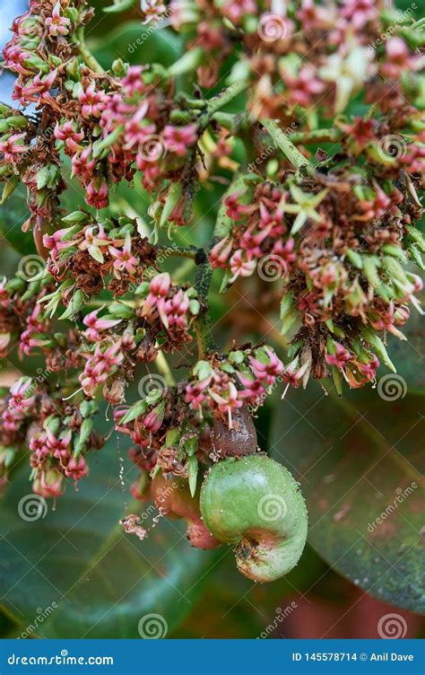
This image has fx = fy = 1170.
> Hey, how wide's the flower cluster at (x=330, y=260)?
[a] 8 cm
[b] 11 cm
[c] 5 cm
[c] 5 cm
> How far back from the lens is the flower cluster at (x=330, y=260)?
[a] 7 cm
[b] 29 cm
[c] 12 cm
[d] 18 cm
[b] 29 cm
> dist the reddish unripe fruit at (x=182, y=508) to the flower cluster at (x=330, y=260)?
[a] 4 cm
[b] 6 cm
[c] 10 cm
[c] 10 cm
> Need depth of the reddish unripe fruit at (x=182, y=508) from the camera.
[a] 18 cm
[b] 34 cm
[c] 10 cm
[b] 34 cm
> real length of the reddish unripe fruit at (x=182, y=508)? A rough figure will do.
3 cm.
